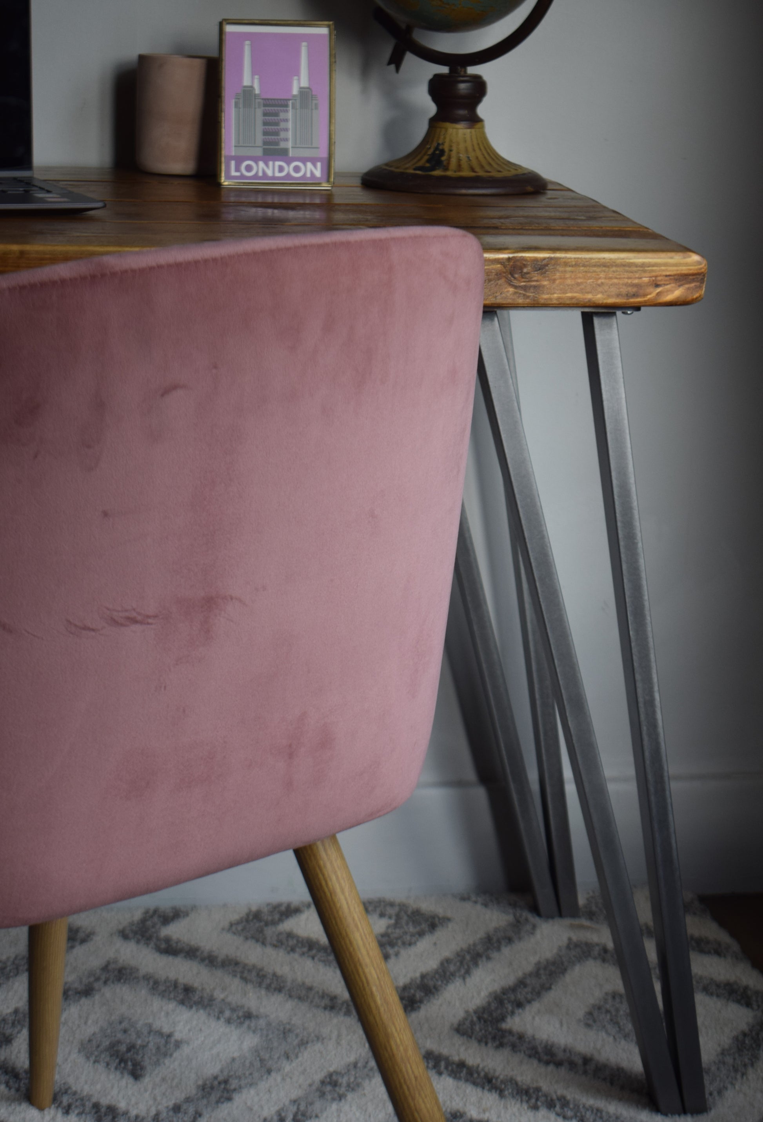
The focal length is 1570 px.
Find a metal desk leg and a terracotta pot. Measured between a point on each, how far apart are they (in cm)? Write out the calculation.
Metal desk leg: pixel (644, 699), depth ≈ 137.5 cm
Terracotta pot: pixel (176, 115), depth ≈ 152.5 cm
Offset across the image ≈ 70.0 cm
Depth offset = 152.5 - 137.5 = 15.0 cm
Total distance = sqrt(offset across the image^2 + depth offset^2) = sqrt(70.0^2 + 15.0^2) = 71.6 cm
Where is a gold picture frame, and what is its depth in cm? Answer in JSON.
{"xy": [276, 111], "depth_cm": 146.7}
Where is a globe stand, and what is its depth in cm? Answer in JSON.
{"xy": [455, 148], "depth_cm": 149.5}
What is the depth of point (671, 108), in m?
1.64
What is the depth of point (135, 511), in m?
1.00
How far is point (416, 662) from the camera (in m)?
1.15
